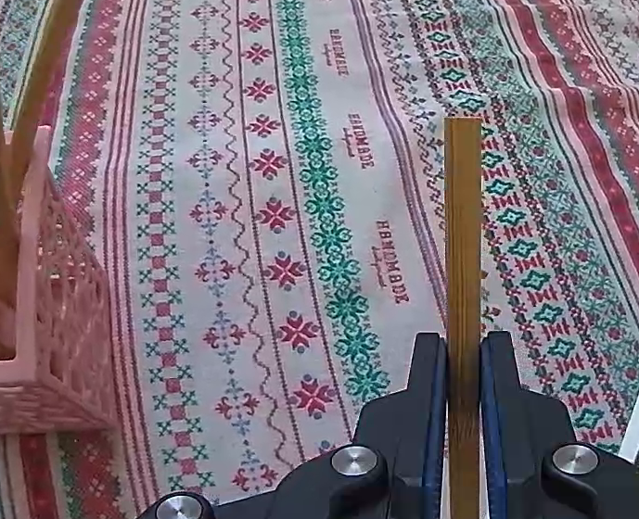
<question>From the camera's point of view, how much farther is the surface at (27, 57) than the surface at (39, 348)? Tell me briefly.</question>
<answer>It's 16.4cm farther away.</answer>
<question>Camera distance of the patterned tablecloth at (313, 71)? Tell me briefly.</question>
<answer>Somewhere near 31.8cm.</answer>
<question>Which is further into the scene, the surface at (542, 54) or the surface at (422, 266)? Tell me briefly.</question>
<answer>The surface at (542, 54), by depth.</answer>
